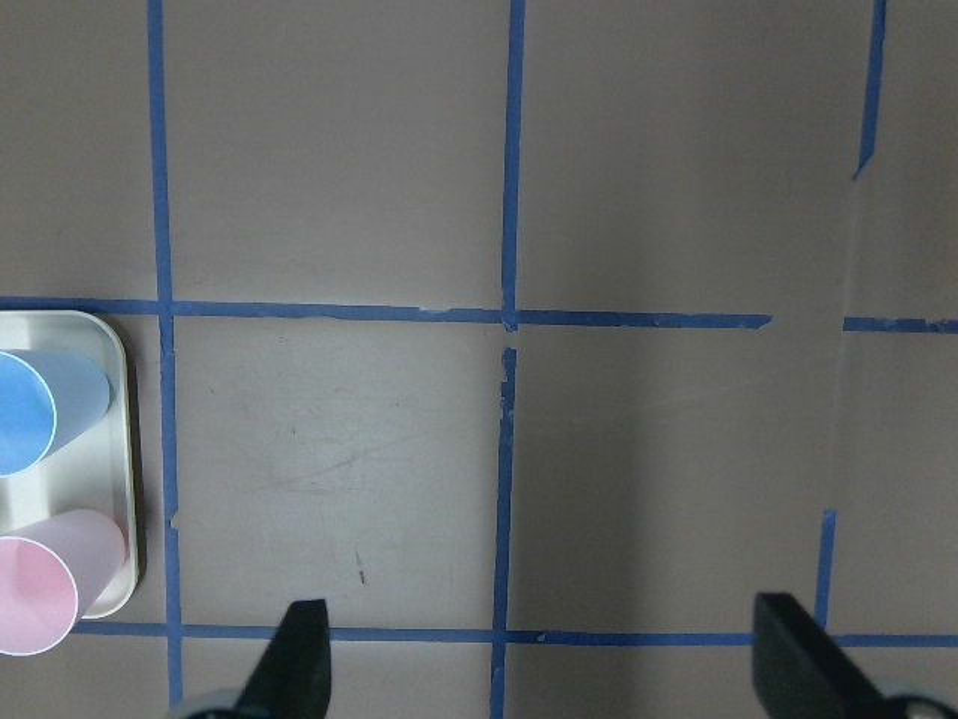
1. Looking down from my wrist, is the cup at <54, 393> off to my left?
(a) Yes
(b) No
(a)
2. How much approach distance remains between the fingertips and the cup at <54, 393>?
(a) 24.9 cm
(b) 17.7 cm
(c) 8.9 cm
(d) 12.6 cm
(a)
